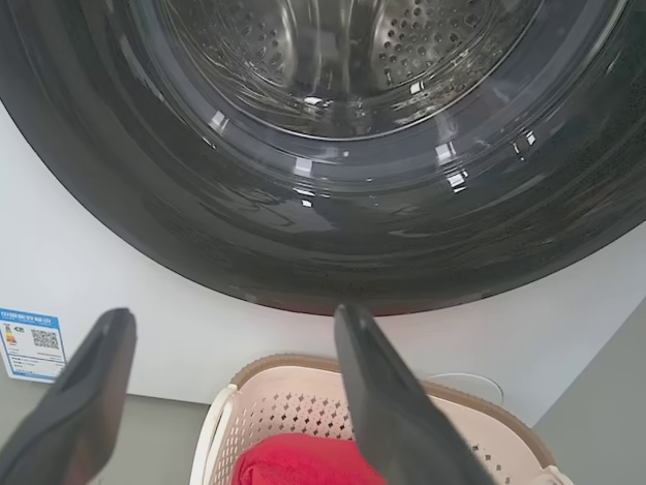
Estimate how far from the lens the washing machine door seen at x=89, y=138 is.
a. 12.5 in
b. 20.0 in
a
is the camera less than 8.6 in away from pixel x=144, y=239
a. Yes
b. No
b
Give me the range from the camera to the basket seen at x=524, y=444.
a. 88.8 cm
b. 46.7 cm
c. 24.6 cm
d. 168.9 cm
b
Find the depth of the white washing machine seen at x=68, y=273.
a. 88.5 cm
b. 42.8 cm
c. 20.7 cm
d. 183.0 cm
b
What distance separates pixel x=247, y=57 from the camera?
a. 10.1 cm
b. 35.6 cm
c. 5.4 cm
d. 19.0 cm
b
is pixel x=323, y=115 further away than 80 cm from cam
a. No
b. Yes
a
